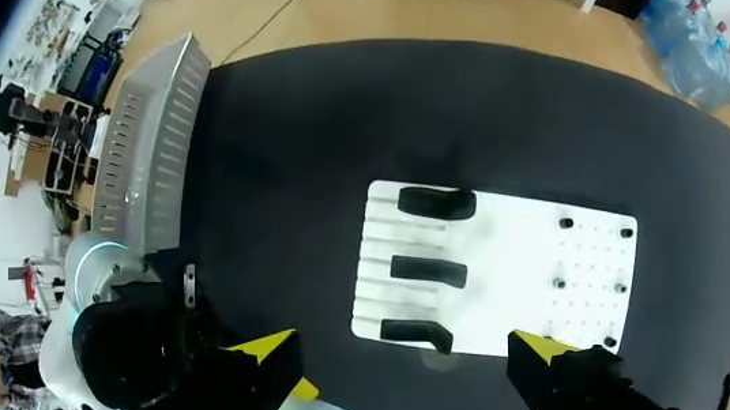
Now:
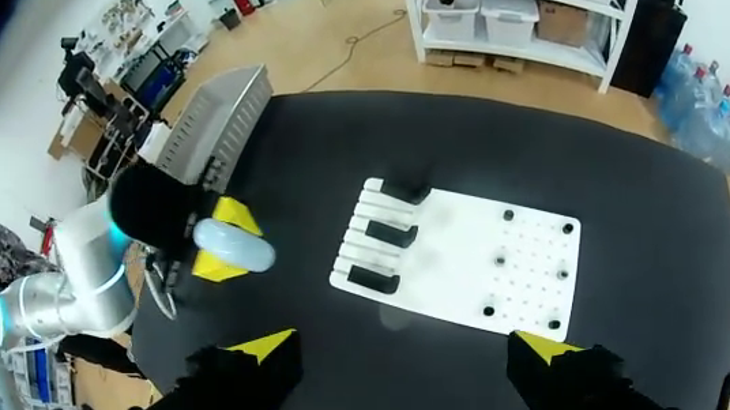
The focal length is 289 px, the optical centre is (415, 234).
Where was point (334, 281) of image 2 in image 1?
[360, 330]
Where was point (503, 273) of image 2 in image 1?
[562, 294]
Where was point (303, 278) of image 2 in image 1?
[316, 327]
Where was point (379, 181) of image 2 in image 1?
[390, 186]
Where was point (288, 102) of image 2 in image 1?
[235, 74]
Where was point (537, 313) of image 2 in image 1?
[594, 332]
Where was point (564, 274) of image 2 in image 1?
[622, 287]
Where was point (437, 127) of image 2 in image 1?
[455, 92]
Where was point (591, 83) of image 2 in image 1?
[573, 1]
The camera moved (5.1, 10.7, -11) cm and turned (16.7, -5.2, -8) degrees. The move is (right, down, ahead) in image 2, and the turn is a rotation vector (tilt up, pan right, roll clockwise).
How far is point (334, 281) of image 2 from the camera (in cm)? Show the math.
Match in image 1: (360, 330)
Lens distortion: small
With the camera's turn undone = (360, 330) rotated by (-16.7, 5.2, 8) degrees = (360, 425)
Shift in y = 425 - 281 = 144 px
Pixels from centre = 425 - 234 = 191 px
Depth = (focal length · move down - pixels from centre · move ahead) / shift = (289 · 10.7 - 191 · (-11)) / 144 = (3092.3 - (-2101)) / 144 = 5193.3 / 144 = 36.1 cm
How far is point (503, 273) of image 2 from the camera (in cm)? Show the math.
Match in image 1: (562, 294)
Lens distortion: too large to triangulate
Estimated depth ≈ 32.5 cm
